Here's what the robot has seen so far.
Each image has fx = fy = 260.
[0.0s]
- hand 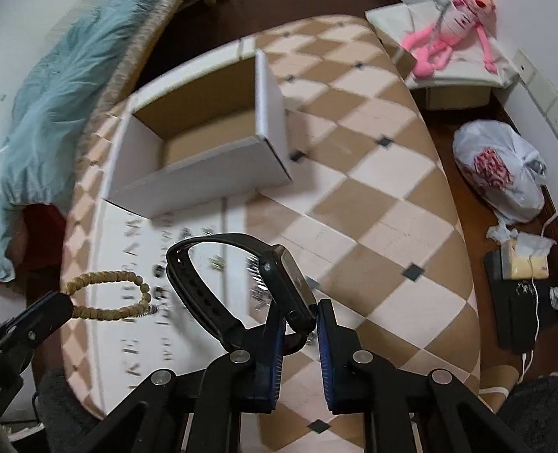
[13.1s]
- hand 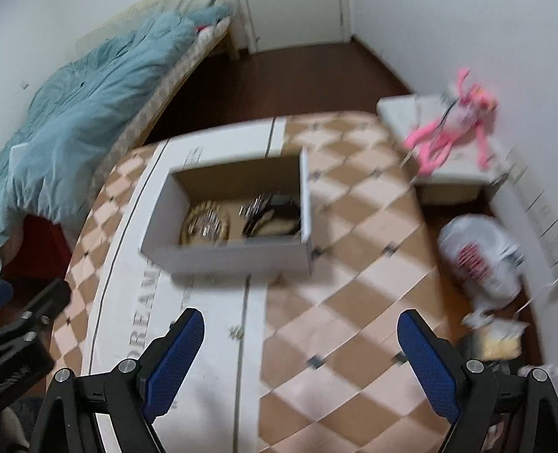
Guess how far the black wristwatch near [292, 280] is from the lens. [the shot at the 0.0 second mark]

98 mm

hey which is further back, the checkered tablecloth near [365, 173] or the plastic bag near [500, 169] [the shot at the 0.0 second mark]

the plastic bag

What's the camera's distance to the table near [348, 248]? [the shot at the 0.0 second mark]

200 mm

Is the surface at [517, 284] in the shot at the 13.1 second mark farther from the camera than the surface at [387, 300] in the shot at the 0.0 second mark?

yes

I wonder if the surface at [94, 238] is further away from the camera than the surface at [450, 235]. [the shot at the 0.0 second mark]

yes

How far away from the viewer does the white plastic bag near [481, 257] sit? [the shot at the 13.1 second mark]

483 mm

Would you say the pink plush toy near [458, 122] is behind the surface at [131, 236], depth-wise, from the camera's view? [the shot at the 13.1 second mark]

yes

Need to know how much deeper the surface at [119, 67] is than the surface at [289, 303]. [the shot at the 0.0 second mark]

480 mm

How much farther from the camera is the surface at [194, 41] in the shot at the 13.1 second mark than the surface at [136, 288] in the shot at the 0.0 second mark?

816 mm

